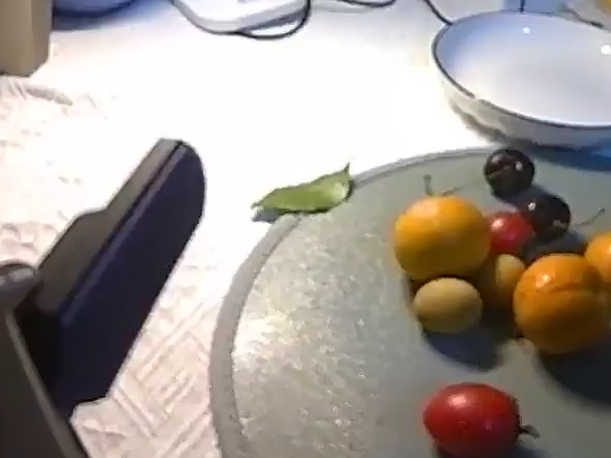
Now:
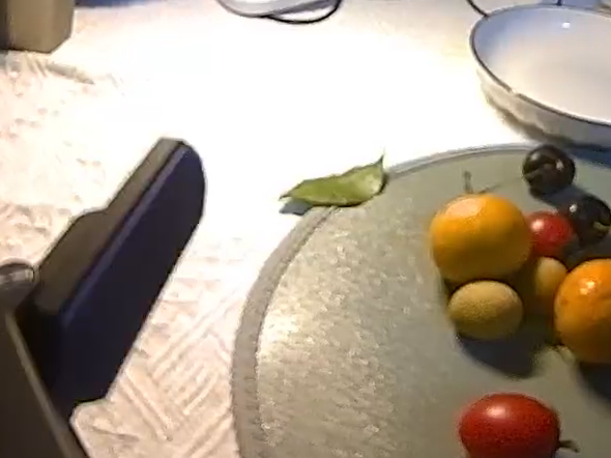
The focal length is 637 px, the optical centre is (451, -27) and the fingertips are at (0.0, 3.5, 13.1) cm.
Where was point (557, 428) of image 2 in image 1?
[517, 414]
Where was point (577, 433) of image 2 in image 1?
[537, 419]
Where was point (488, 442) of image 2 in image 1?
[451, 430]
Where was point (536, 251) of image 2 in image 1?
[496, 248]
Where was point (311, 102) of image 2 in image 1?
[281, 113]
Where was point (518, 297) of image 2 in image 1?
[477, 293]
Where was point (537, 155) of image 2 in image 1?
[498, 158]
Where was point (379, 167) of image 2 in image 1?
[345, 174]
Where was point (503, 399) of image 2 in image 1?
[464, 389]
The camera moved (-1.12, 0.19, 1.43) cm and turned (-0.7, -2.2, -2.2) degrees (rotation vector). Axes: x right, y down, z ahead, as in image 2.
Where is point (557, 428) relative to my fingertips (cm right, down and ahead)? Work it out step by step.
In image 1: (517, 414)
Lens distortion: too large to triangulate
Depth by eye ≈ 16.6 cm
Right of the camera ≈ 3.4 cm
Down from the camera ≈ 14.8 cm
From the fingertips = (right, down, depth) - fingertips = (3.4, 14.8, 16.6) - (0.0, 3.5, 13.1) = (3.4, 11.3, 3.5) cm
Would the fingertips close on that exact spot? no
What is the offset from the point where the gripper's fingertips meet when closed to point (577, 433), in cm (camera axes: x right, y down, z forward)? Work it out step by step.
In image 1: (537, 419)
Lens distortion: too large to triangulate
Depth by eye ≈ 18.7 cm
Right of the camera ≈ 4.7 cm
Down from the camera ≈ 17.0 cm
From the fingertips = (right, down, depth) - fingertips = (4.7, 17.0, 18.7) - (0.0, 3.5, 13.1) = (4.7, 13.5, 5.6) cm
Would the fingertips close on that exact spot? no
